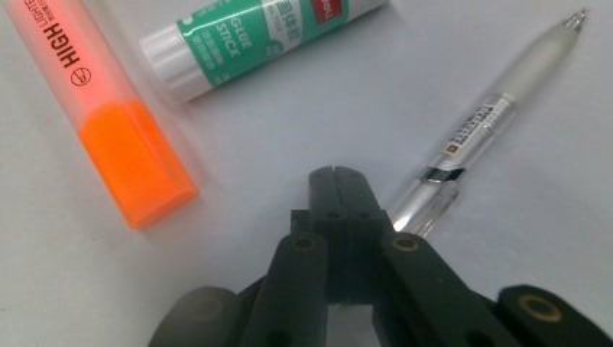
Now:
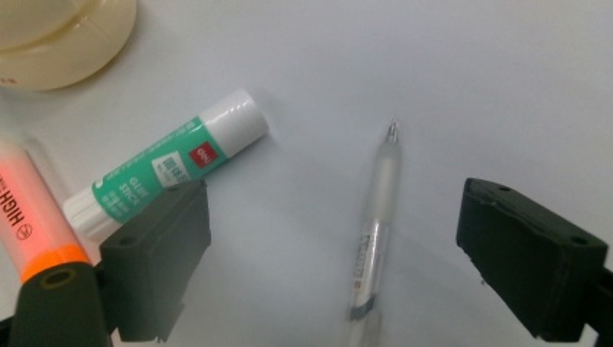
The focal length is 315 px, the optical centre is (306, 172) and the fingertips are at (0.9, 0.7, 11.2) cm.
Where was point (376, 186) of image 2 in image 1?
[523, 65]
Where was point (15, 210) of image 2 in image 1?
[67, 48]
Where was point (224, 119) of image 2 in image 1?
out of view
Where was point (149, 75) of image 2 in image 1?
out of view
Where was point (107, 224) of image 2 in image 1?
[194, 77]
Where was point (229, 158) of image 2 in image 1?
[345, 22]
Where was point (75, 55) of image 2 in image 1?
out of view
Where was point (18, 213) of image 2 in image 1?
[71, 52]
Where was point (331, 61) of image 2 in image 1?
out of view
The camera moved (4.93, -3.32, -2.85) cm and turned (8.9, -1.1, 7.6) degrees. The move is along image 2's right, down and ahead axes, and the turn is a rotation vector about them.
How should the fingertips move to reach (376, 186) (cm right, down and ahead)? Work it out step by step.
In image 1: (523, 65)
Lens distortion: small
With the camera's turn undone = (523, 65) rotated by (-8.9, 1.1, -7.6) degrees = (509, 89)
Parallax in x = 509 - 376 = 133 px
Pixels from centre = 509 - 306 = 203 px
Depth = (focal length × move right - pixels from centre × move ahead) / parallax = (315 × 4.93 - 203 × (-2.85)) / 133 = (1552.95 - (-578.55)) / 133 = 2131.5 / 133 = 16.0 cm
Right of the camera = (x - centre x) × depth / focal length = (376 - 306) × 16.0 / 315 = 3.6 cm
Down from the camera = (y - centre y) × depth / focal length = (186 - 172) × 16.0 / 315 = 0.7 cm
Offset = (right, down, depth) - fingertips = (3.6, 0.7, 16.0) - (0.9, 0.7, 11.2) = (2.7, 0.0, 4.8) cm
Between the fingers? no
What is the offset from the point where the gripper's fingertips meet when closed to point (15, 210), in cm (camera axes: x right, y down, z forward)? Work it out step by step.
In image 1: (67, 48)
Lens distortion: small
With the camera's turn undone = (67, 48) rotated by (-8.9, 1.1, -7.6) degrees = (75, 133)
Parallax in y = 133 - 210 = -77 px
Pixels from centre = 133 - 172 = -39 px
Depth = (focal length × move down - pixels from centre × move ahead) / parallax = (315 × (-3.32) - (-39) × (-2.85)) / (-77) = (-1045.8 - 111.15) / (-77) = -1156.95 / (-77) = 15.0 cm
Right of the camera ≈ -14.0 cm
Down from the camera ≈ 1.8 cm
Offset = (right, down, depth) - fingertips = (-14.0, 1.8, 15.0) - (0.9, 0.7, 11.2) = (-14.9, 1.1, 3.8) cm
Between the fingers? no
